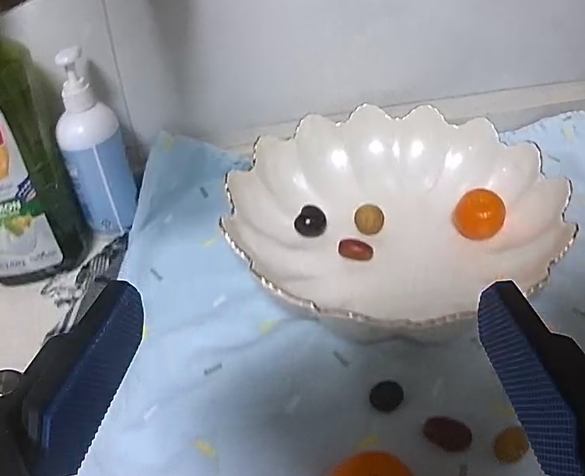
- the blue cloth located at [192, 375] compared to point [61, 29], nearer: the blue cloth located at [192, 375]
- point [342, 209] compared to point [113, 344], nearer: point [113, 344]
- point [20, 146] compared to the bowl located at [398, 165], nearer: point [20, 146]
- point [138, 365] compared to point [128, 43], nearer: point [138, 365]
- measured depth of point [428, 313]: 340 mm
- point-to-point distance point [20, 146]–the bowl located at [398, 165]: 350 mm
